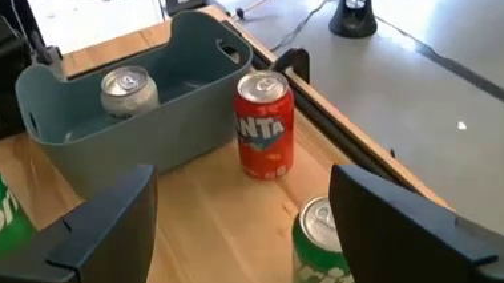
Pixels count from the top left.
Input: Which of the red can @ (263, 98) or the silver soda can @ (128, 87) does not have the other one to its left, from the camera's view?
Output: The silver soda can.
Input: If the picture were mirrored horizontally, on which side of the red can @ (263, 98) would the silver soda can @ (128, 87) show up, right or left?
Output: Right.
